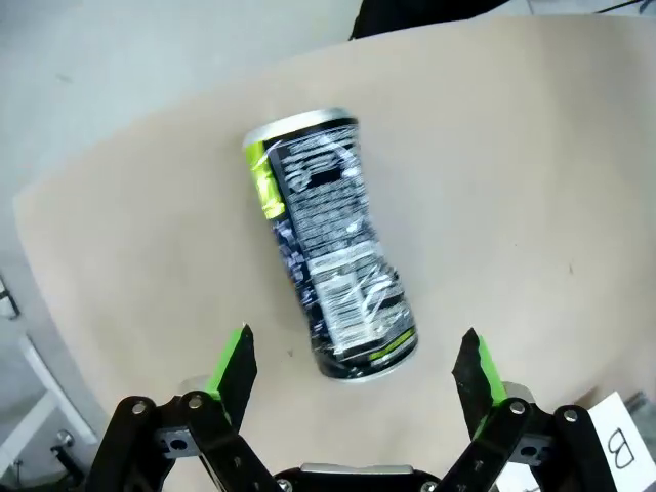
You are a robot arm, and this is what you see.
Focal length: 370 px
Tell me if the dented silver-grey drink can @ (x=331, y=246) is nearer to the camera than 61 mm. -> no
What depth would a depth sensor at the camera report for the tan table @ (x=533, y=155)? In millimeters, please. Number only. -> 196
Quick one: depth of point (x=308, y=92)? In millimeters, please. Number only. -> 175
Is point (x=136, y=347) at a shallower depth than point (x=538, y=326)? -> yes
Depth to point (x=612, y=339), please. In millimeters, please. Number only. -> 237
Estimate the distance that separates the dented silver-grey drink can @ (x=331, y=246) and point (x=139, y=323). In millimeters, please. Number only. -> 122
